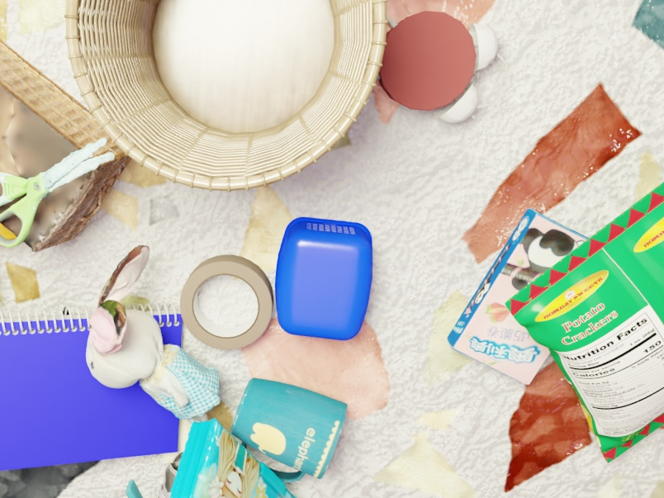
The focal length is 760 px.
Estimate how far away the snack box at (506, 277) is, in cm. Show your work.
Edge pixels: (562, 225), (491, 368)
True size: about 15.6 cm
Size in pixels = sqrt((562 - 491)^2 + (368 - 225)^2) = 160 px
Depth = focal length * true size / size in pixels = 760 * 15.6 / 160 = 74.1 cm
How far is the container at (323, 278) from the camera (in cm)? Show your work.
Edge pixels: (323, 219), (323, 338)
True size: about 11.7 cm
Size in pixels = 338 - 219 = 119 px
Depth = focal length * true size / size in pixels = 760 * 11.7 / 119 = 74.7 cm
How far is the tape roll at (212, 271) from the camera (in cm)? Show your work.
Edge pixels: (226, 254), (226, 350)
True size: about 9.8 cm
Size in pixels = 350 - 254 = 96 px
Depth = focal length * true size / size in pixels = 760 * 9.8 / 96 = 77.6 cm
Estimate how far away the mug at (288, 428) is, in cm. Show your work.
Edge pixels: (238, 405), (337, 442)
True size: about 11.0 cm
Size in pixels = sqrt((337 - 238)^2 + (442 - 405)^2) = 106 px
Depth = focal length * true size / size in pixels = 760 * 11.0 / 106 = 78.9 cm
